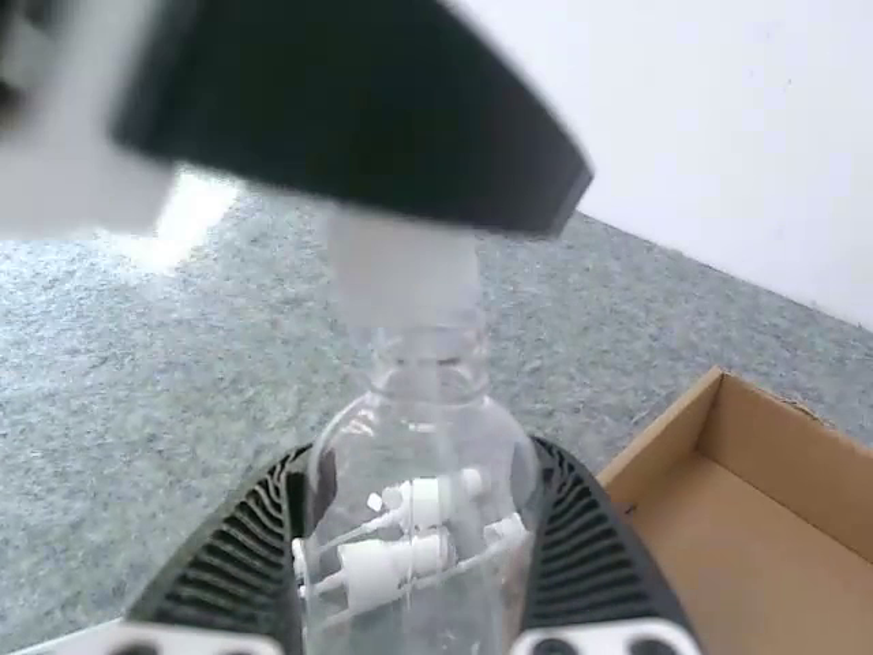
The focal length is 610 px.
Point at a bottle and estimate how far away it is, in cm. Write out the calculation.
Location: (413, 551)
Edge pixels: (308, 474), (539, 474)
Size in the image = 539 - 308 = 231 px
Physical size ≈ 4.3 cm
Distance from the camera = focal length * physical size / size in the image = 610 * 4.3 / 231 = 11.4 cm
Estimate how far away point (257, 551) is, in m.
0.092
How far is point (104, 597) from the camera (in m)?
0.234
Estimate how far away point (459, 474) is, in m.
0.111
